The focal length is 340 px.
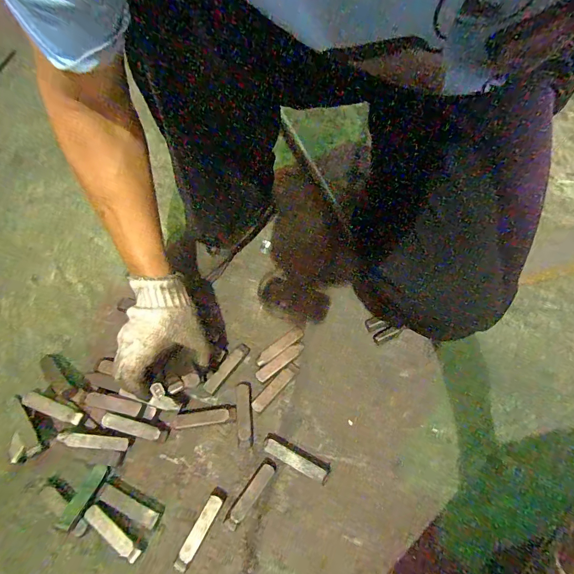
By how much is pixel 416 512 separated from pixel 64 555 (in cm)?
43.7

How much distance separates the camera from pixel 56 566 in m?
0.393

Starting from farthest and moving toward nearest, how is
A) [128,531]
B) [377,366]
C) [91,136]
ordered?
[377,366], [128,531], [91,136]

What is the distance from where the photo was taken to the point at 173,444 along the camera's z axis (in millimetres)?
463

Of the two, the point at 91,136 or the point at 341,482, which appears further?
the point at 341,482

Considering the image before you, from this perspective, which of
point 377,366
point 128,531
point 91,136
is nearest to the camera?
point 91,136

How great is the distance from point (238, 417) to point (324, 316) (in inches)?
8.17

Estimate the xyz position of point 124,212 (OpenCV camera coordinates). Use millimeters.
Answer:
(-184, -83, 395)

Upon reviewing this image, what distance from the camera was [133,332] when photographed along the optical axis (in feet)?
1.302

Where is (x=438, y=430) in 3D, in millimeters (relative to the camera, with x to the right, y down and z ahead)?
(221, 211, 484)

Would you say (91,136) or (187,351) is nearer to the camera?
(91,136)

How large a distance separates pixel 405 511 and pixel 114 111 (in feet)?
1.870

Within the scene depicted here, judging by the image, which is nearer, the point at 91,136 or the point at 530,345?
the point at 91,136

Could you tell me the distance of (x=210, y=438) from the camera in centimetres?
47.1

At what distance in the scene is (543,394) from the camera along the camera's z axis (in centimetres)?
50.8

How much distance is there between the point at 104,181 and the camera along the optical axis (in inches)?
14.90

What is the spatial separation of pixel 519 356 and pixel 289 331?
0.373 meters

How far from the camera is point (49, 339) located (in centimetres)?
54.3

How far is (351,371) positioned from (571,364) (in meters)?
0.361

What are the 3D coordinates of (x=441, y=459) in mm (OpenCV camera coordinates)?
(217, 244, 464)

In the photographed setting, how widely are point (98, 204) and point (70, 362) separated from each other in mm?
267

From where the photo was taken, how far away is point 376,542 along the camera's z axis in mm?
409

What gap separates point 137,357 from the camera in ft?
1.260
